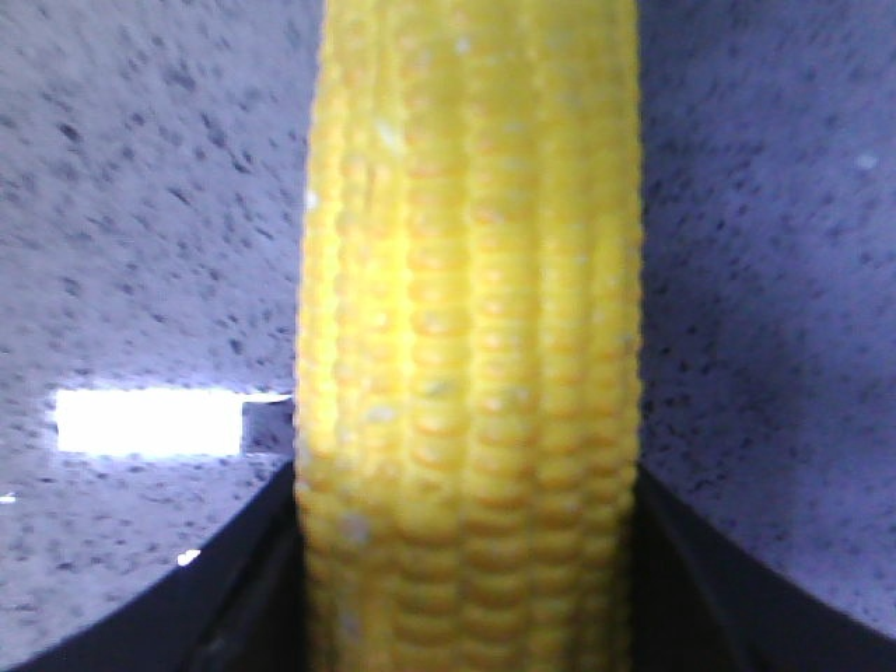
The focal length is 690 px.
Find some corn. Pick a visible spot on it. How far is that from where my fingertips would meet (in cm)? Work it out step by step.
Where the fingertips would meet: pixel (461, 508), depth ≈ 11.7 cm
Corn: pixel (471, 290), depth ≈ 7.9 cm
Forward = object depth - fingertip depth = 7.9 - 11.7 = -3.8 cm
Right of the fingertips ≈ 0.0 cm
Down from the fingertips ≈ -3.5 cm
Straight-line distance = √(forward² + right² + down²) = √((-3.8)² + 0.0² + (-3.5)²) = 5.2 cm
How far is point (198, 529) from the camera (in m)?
0.156
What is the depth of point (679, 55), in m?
0.145
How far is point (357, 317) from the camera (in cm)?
8.3
